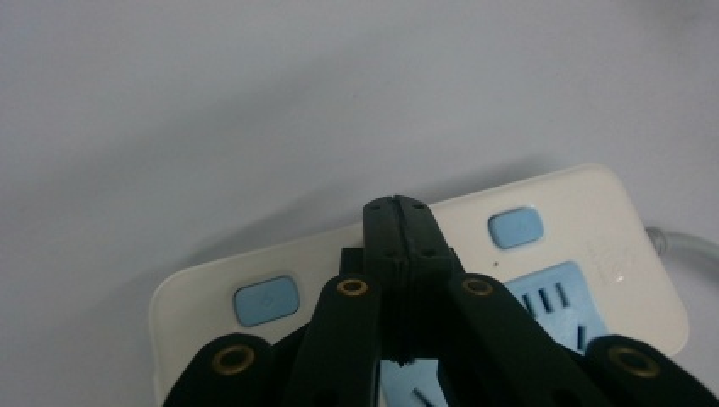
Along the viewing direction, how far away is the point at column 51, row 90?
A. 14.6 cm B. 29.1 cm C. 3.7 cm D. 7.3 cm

A

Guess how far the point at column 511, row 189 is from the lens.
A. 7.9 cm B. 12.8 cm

B

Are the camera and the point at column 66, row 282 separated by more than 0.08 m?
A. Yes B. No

A

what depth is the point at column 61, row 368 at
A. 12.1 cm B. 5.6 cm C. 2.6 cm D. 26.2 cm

A

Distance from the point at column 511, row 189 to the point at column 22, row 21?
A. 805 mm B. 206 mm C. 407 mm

B

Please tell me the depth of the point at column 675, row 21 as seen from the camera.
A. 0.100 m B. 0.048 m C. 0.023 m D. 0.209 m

D

